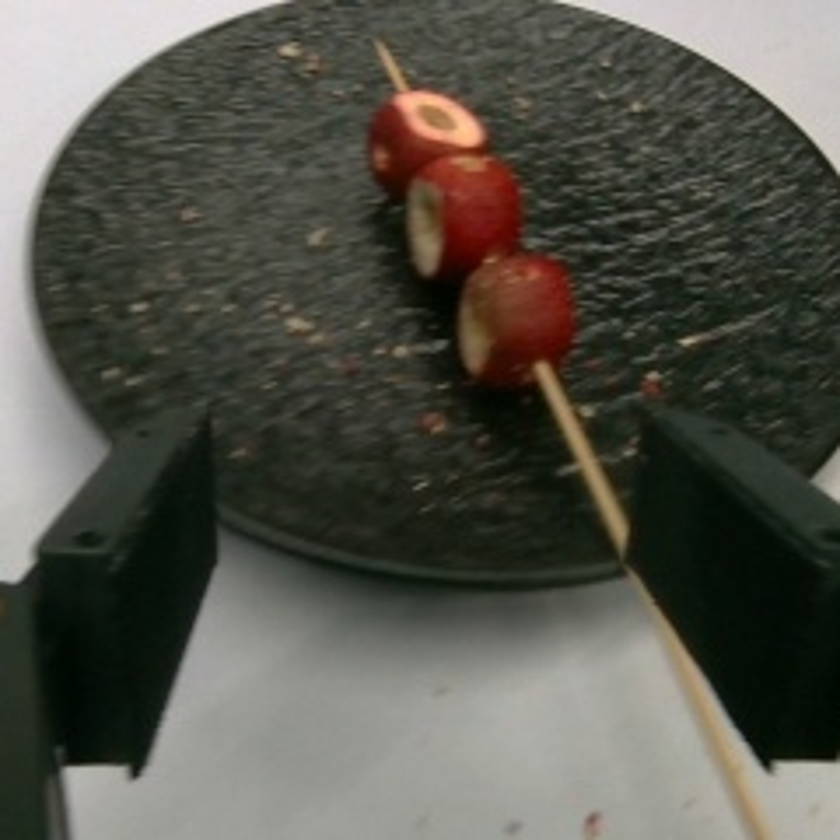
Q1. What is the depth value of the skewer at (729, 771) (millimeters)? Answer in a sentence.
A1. The distance from the camera to the skewer at (729, 771) is 138 millimeters.

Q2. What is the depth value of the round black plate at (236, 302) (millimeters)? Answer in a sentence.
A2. The distance from the camera to the round black plate at (236, 302) is 186 millimeters.

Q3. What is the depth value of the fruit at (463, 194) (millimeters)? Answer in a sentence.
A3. The distance from the camera to the fruit at (463, 194) is 172 millimeters.

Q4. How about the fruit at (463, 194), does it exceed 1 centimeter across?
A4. Yes

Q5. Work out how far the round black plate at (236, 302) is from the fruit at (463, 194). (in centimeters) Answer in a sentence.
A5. The distance from the round black plate at (236, 302) to the fruit at (463, 194) is 6.0 centimeters.

